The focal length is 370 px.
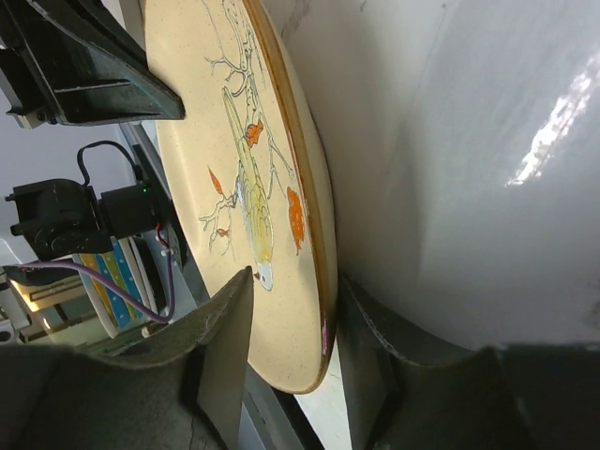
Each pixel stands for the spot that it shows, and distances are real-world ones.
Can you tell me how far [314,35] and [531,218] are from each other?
87mm

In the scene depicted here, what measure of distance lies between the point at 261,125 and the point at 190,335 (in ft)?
0.317

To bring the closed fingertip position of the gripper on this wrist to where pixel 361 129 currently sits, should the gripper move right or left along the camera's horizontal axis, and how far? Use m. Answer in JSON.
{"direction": "right", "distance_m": 0.022}

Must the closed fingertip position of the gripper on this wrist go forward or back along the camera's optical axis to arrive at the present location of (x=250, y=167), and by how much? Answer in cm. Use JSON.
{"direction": "forward", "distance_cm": 2.7}

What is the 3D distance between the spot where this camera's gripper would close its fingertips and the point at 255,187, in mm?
52

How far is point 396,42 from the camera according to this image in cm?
9.3

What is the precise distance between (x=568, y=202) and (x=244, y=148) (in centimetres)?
13.7

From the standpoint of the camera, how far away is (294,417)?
26.7 cm

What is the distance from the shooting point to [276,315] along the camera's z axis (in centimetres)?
18.6

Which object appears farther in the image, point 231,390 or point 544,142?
point 231,390

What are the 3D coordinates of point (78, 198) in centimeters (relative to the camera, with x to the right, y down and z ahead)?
(-25.2, -3.2, 41.6)

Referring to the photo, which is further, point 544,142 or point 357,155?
point 357,155

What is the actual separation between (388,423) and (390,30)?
3.57 inches

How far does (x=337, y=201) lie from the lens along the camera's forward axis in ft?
0.450

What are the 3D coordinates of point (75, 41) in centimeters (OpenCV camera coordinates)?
(-13.3, -11.0, 21.7)

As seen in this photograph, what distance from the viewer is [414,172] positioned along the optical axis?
0.330 feet

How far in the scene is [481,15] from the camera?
73 mm

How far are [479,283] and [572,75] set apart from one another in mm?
51

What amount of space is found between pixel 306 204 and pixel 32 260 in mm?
415

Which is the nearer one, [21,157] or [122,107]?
[122,107]

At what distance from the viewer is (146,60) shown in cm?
22.5

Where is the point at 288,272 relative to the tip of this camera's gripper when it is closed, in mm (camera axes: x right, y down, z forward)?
(-3, 0, 18)

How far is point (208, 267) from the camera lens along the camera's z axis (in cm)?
26.9

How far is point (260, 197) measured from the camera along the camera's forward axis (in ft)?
0.575

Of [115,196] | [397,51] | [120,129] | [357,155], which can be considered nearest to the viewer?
[397,51]

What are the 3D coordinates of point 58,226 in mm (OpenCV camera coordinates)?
(-257, 1, 390)

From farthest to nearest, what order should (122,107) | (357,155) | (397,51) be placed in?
(122,107)
(357,155)
(397,51)
